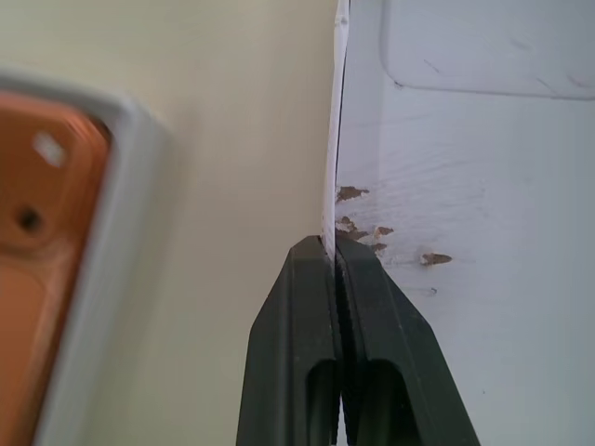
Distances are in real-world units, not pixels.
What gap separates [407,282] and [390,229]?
0.69 inches

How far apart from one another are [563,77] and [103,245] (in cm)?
15.8

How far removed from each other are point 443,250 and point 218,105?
9.0cm

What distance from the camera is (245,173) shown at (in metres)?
0.12

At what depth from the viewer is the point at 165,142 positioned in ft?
0.41

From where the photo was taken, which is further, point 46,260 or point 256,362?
point 46,260

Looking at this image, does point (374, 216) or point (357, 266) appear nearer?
point (357, 266)

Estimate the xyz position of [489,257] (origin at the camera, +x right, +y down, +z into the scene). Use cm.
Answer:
(6.3, 1.1, 11.7)

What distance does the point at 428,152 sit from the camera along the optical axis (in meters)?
0.12

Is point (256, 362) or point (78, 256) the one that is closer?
point (256, 362)

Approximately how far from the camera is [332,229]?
92 millimetres

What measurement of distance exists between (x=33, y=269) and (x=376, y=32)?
0.13 m

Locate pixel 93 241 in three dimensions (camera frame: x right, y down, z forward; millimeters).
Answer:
(-55, 5, 101)

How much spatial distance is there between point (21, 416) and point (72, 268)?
4.1 cm

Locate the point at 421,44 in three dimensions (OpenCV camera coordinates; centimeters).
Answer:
(4.4, -6.1, 12.3)

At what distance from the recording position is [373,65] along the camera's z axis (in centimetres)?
12.2

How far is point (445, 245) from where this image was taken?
0.12m

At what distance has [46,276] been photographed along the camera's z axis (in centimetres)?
9.9

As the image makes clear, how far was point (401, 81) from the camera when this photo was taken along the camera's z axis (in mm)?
122

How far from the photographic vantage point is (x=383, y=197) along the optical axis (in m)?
0.12

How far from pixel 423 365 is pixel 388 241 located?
0.204ft
